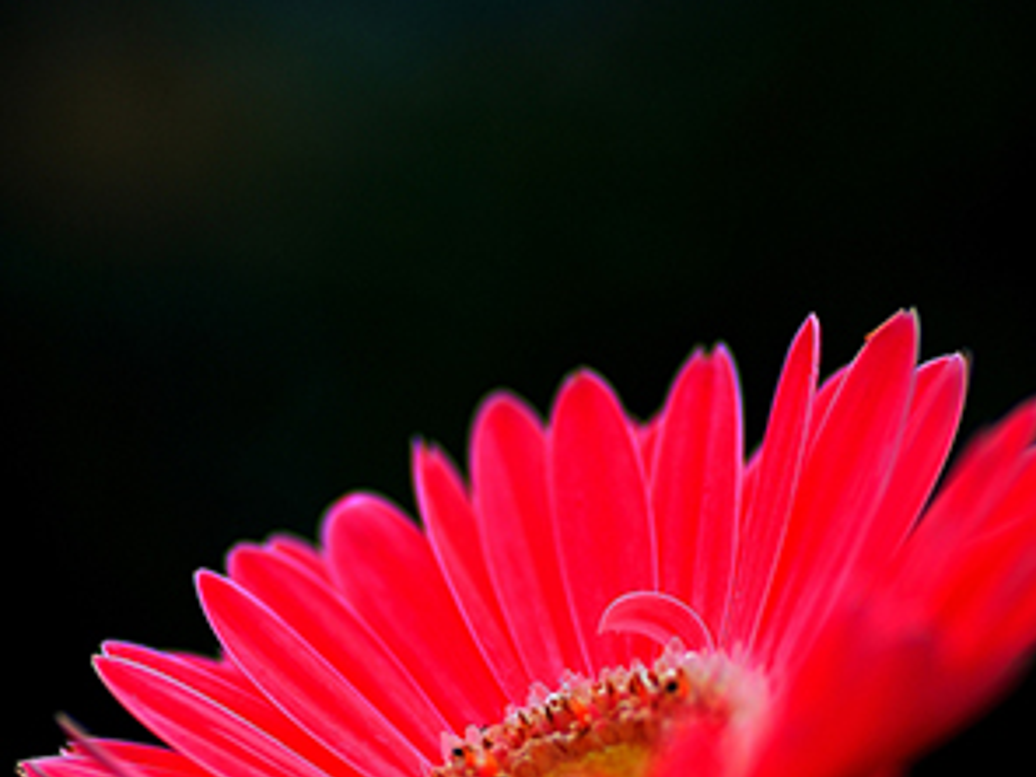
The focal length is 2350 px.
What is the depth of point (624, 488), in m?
0.225
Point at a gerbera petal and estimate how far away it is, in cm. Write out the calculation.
Location: (841, 484)
Endpoints: (771, 656), (908, 313)
Size in pixels = √((908 − 771)² + (656 − 313)²) = 369 px
Real size ≈ 3.0 cm
Depth = focal length × real size / size in pixels = 2350 × 3.0 / 369 = 19.1 cm
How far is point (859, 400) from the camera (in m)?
0.192
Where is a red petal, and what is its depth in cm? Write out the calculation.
Location: (775, 484)
Endpoints: (740, 642), (813, 316)
Size in pixels = √((813 − 740)² + (642 − 316)²) = 334 px
Real size ≈ 2.9 cm
Depth = focal length × real size / size in pixels = 2350 × 2.9 / 334 = 20.4 cm
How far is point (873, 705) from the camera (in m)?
0.144
